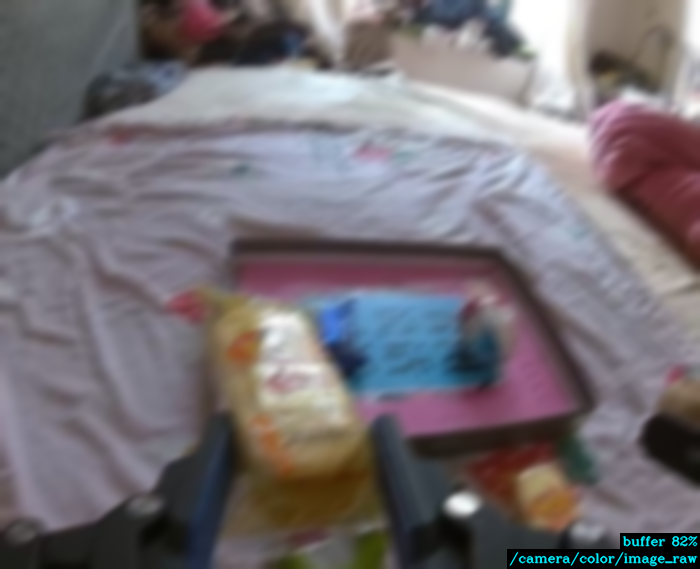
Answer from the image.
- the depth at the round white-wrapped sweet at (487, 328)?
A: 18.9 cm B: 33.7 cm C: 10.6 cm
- B
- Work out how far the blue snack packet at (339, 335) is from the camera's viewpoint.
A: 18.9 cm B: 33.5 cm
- B
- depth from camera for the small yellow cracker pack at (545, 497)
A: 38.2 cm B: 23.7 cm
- B
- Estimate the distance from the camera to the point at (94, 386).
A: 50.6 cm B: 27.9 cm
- B
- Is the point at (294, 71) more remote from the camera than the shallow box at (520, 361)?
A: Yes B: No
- A
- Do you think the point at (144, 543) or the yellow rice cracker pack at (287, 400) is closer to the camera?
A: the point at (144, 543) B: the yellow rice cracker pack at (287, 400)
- A
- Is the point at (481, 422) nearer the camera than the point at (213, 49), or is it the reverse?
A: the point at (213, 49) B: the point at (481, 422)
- B
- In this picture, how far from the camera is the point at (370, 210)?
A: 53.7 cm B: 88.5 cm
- A
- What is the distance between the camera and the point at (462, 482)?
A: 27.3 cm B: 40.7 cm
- A
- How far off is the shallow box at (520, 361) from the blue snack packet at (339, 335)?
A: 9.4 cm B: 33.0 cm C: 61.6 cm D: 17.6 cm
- D
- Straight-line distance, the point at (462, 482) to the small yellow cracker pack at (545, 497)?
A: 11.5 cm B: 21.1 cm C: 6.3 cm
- C
